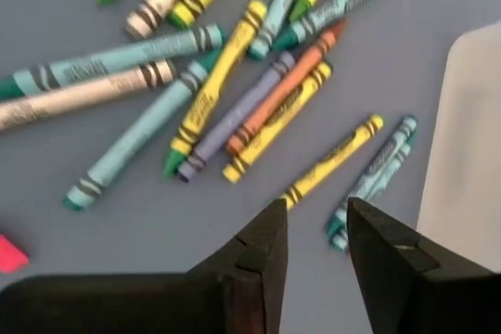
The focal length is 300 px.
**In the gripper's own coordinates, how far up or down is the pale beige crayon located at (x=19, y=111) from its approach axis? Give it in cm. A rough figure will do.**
up by 4 cm

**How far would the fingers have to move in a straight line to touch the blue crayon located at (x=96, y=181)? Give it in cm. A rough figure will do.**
9 cm

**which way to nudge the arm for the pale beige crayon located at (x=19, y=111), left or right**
left

